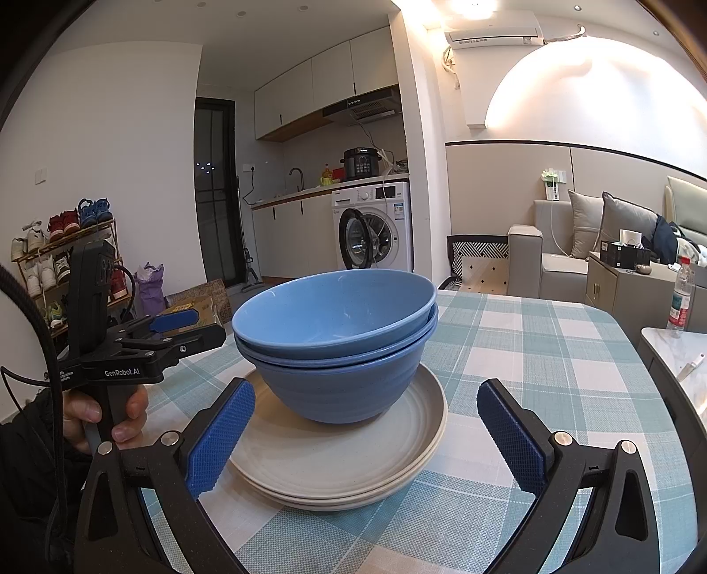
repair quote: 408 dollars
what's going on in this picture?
a hand holds a black gripper beside some stacked blue bowls and pale plates on a table, with a washing machine, a shoe rack and a sofa in the room behind.
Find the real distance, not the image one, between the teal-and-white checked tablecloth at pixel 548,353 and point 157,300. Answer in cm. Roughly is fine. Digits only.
167
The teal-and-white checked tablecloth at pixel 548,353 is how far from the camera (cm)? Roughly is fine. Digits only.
31
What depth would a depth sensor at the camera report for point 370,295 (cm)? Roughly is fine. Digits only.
28
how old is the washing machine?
i can't tell its age from a photo.
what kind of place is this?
it's inside a home, with a kitchen area and a living area both in view.
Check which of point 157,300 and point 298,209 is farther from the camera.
point 298,209
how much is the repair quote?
408 dollars
